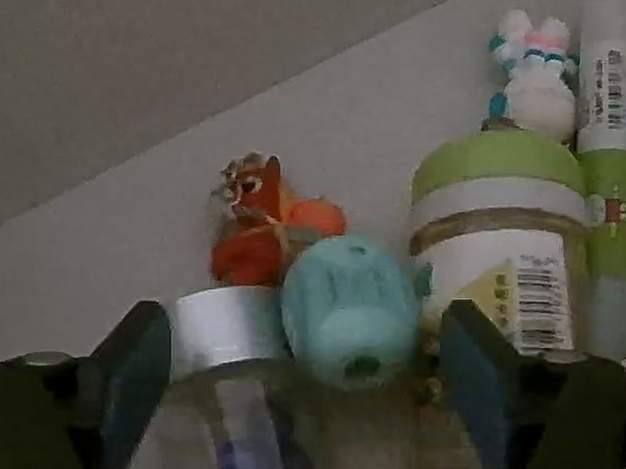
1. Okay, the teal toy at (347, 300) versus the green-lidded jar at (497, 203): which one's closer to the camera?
The teal toy.
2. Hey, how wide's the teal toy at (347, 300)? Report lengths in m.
0.027 meters.
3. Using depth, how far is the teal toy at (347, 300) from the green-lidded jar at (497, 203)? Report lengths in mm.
54 millimeters.
